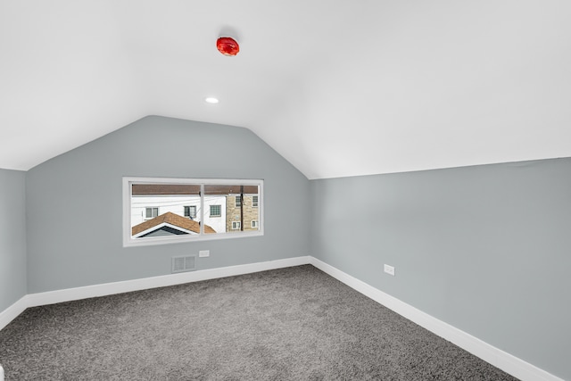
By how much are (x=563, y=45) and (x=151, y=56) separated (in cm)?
242

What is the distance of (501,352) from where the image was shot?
1.89 m

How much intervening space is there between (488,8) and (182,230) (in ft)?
13.0

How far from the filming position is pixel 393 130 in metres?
2.24

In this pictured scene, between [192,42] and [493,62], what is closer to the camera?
[493,62]

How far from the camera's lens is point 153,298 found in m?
3.12

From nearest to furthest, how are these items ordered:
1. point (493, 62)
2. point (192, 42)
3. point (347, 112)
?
point (493, 62), point (192, 42), point (347, 112)

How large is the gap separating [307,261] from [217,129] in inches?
106

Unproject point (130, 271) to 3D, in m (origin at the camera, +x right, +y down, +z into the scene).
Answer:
(-2.07, 1.08, 3.34)

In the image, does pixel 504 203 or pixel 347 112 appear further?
pixel 347 112

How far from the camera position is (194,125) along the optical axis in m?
3.68

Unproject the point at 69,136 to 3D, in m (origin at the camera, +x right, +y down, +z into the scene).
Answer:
(-2.21, -0.55, 2.55)

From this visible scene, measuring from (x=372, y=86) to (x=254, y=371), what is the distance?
233 cm

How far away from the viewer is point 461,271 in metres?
2.17

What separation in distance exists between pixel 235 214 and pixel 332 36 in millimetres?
3111

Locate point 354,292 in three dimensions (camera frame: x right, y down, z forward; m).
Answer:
(0.91, 1.33, 3.28)

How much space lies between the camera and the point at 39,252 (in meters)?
2.92

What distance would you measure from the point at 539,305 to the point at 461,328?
2.11 ft

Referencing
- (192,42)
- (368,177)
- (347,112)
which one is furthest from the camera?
(368,177)

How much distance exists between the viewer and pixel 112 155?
3.24 metres

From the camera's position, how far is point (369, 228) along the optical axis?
318 cm

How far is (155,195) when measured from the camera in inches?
143
